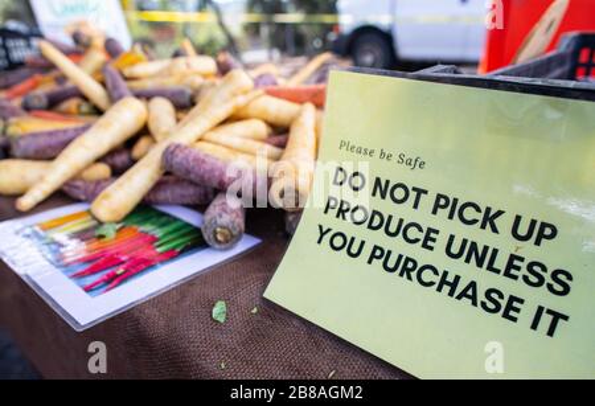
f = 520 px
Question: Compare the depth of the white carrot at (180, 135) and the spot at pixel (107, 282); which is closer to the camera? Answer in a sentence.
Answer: The white carrot at (180, 135) and the spot at pixel (107, 282) differ in depth, and the closer of them is the spot at pixel (107, 282).

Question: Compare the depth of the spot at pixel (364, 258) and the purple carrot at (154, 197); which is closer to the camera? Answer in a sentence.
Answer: The spot at pixel (364, 258) and the purple carrot at (154, 197) differ in depth, and the closer of them is the spot at pixel (364, 258).

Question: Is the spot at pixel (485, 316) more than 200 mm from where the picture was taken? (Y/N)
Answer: Y

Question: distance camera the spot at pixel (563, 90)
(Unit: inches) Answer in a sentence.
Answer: Looking through the camera, the spot at pixel (563, 90) is about 11.6 in away.

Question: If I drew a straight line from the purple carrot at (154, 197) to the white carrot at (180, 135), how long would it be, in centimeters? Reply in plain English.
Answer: Straight-line distance, the purple carrot at (154, 197) to the white carrot at (180, 135): 7.0 cm.

